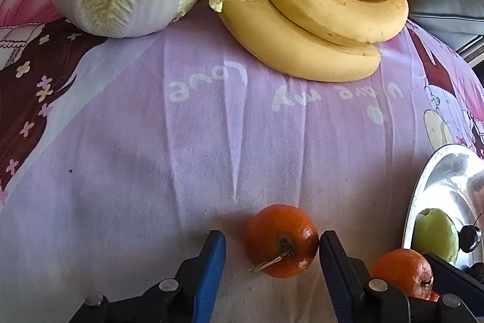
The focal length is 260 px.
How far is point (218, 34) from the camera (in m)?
0.16
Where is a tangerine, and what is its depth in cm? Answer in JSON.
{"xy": [281, 232], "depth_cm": 11.3}
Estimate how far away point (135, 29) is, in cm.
12.4
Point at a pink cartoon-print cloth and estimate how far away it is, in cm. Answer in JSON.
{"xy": [92, 161], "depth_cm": 11.1}
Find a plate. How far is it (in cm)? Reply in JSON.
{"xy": [455, 181], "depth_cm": 21.1}
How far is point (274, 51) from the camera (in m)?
0.16
